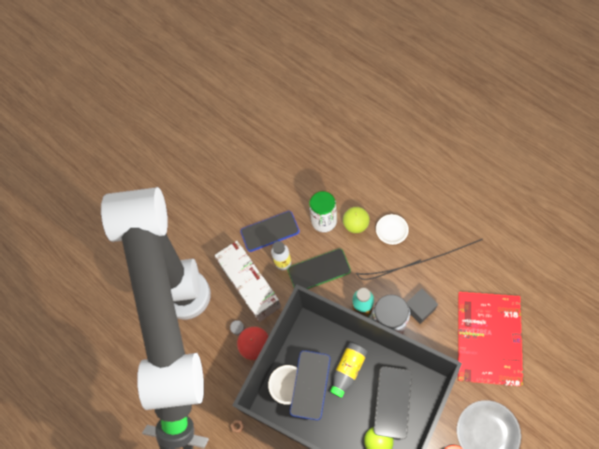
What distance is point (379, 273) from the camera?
163.8 centimetres

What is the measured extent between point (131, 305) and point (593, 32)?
1512mm

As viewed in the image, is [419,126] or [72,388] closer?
[72,388]

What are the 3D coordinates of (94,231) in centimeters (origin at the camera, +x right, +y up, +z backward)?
(-55.5, -1.9, -173.8)

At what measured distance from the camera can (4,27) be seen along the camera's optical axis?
6.652 ft

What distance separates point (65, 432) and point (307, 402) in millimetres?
595

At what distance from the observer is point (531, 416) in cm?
148.4

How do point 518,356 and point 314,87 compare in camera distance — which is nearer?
point 518,356

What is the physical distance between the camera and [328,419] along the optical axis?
59.43 inches

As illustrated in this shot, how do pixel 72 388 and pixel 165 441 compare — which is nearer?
pixel 165 441

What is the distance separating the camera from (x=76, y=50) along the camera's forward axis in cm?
197.3

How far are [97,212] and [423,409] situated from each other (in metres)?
0.994

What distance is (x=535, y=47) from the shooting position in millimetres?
1863

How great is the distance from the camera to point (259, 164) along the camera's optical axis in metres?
1.781

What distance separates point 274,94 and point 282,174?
25.9 cm

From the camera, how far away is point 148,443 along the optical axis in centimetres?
152.0

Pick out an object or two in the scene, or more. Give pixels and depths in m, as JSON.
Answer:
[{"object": "jar", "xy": [391, 312], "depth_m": 1.452}, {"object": "phone", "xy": [270, 231], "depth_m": 1.694}]

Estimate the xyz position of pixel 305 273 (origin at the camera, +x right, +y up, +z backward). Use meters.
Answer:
(0.016, -0.125, -1.643)
